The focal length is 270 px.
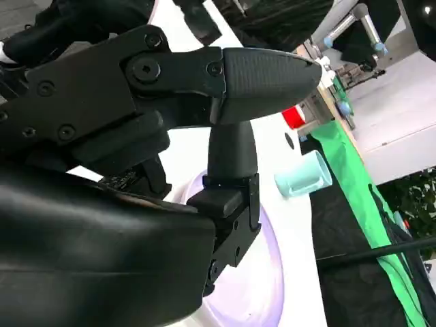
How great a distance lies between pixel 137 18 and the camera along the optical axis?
753 millimetres

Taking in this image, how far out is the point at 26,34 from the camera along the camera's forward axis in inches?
30.11

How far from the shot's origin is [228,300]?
10.74 inches
